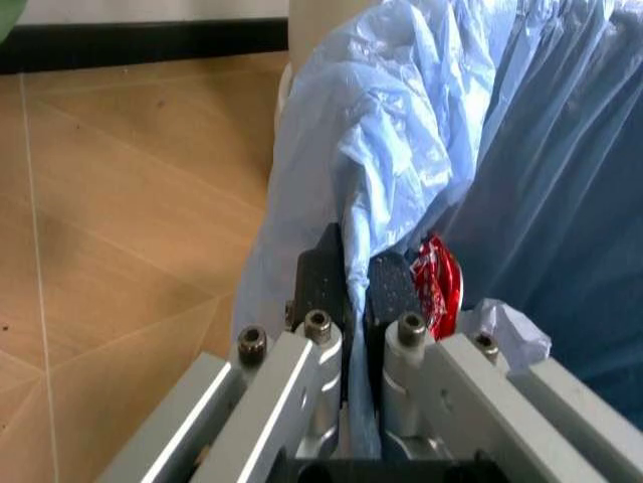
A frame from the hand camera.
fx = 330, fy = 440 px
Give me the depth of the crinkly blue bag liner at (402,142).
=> approximately 4.7 inches
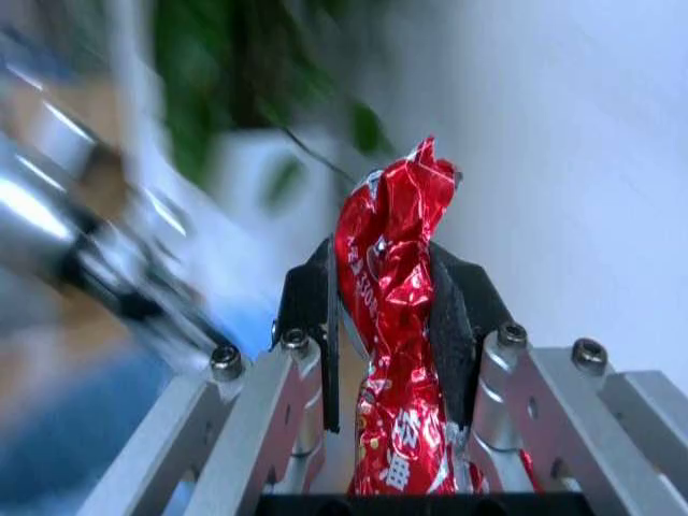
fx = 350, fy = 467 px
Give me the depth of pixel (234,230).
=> approximately 29.6 inches
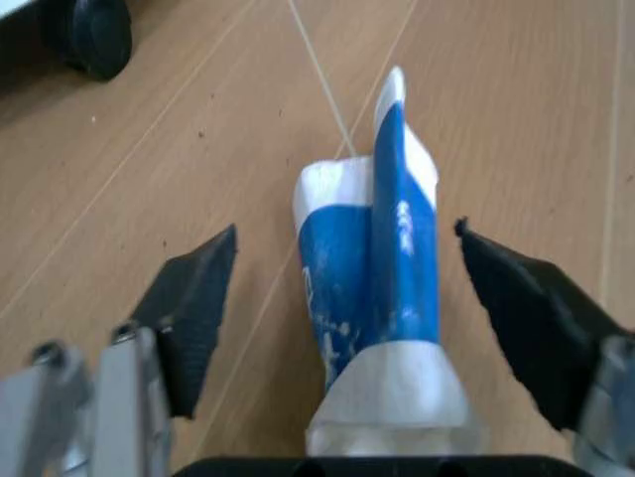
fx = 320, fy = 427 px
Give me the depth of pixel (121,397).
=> approximately 2.6 inches
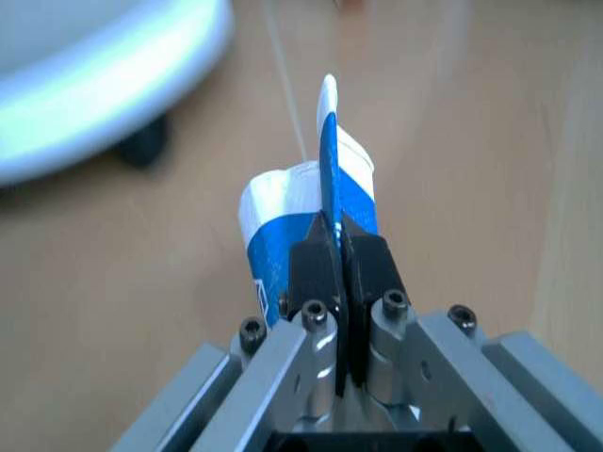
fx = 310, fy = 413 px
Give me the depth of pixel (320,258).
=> approximately 4.2 inches
